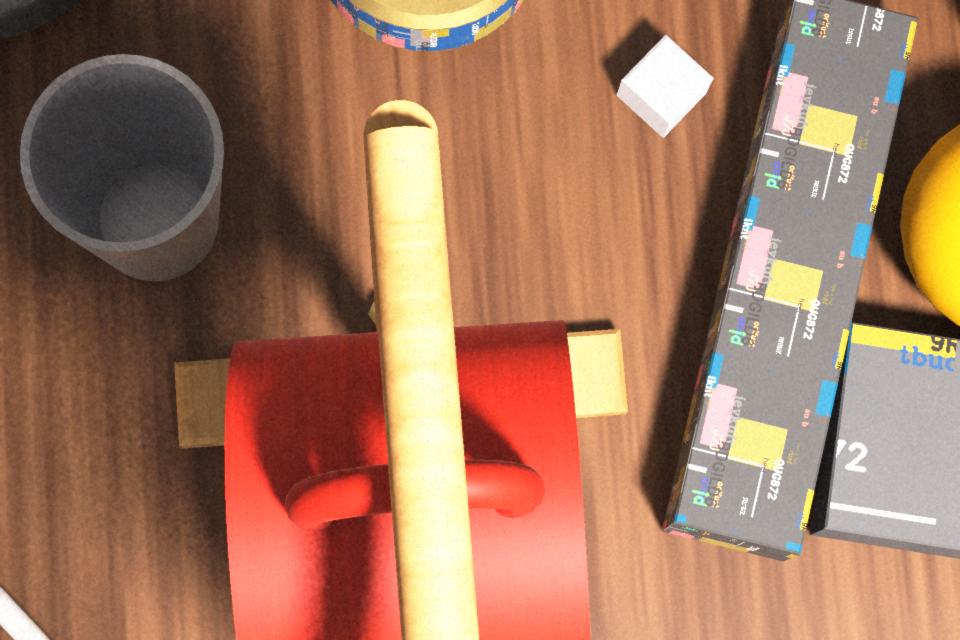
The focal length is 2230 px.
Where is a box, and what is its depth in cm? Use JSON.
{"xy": [790, 278], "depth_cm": 78.1}
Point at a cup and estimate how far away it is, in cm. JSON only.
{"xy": [127, 164], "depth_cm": 80.7}
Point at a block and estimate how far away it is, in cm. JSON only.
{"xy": [664, 86], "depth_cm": 80.5}
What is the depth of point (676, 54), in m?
0.807
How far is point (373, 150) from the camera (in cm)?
44.6
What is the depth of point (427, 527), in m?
0.430
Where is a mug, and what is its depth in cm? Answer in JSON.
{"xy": [339, 425], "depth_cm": 49.1}
